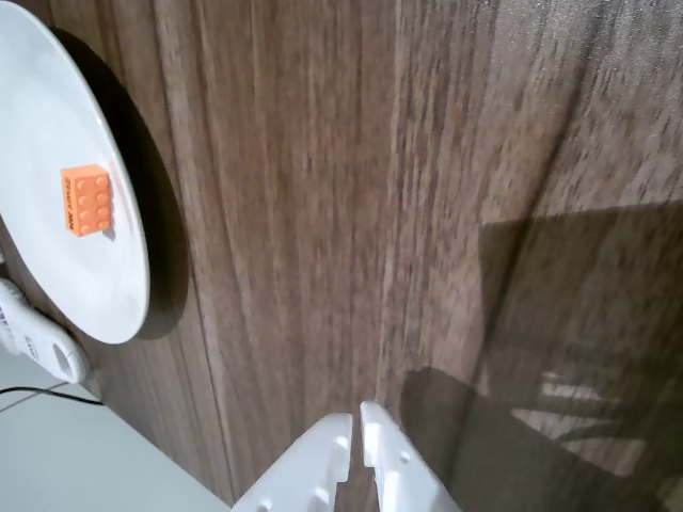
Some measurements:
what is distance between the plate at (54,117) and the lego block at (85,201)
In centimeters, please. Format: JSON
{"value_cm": 6.8}
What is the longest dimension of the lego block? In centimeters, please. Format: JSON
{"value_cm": 3.5}
